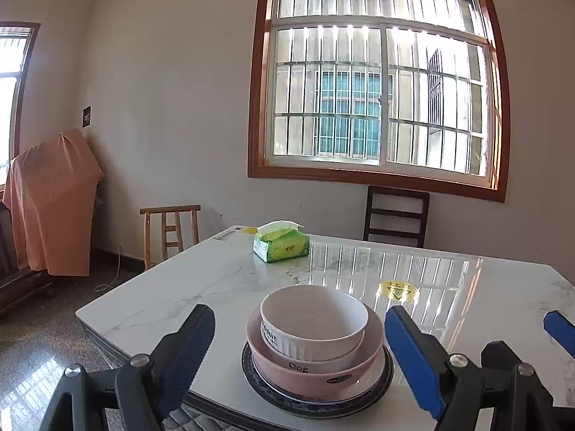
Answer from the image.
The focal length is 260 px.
Q1. width of the green tissue pack? A rough figure will do.
A1. 6 in

Q2. How far is the pink bowl from me, looking through this camera? A rough figure will do.
A2. 8 in

Q3. What depth does the camera see the green tissue pack at? A rough figure will do.
A3. 27 in

